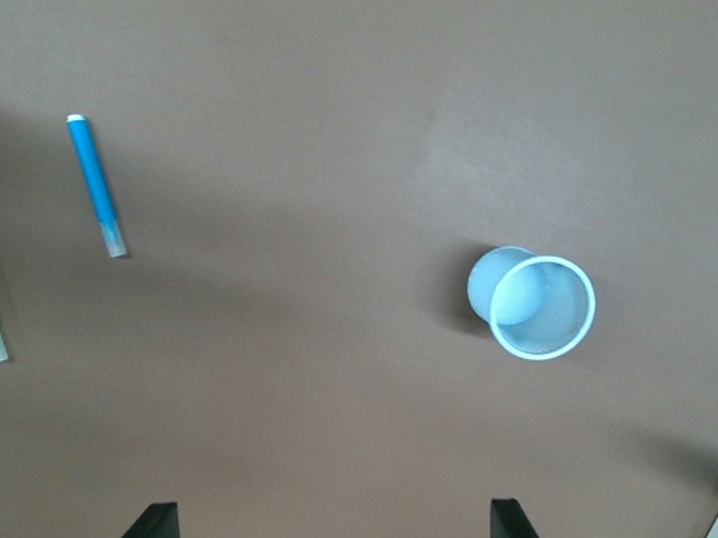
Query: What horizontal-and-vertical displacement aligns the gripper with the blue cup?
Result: 17.8cm to the right / 3.7cm up
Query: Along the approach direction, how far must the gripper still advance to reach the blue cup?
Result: roughly 36.5cm
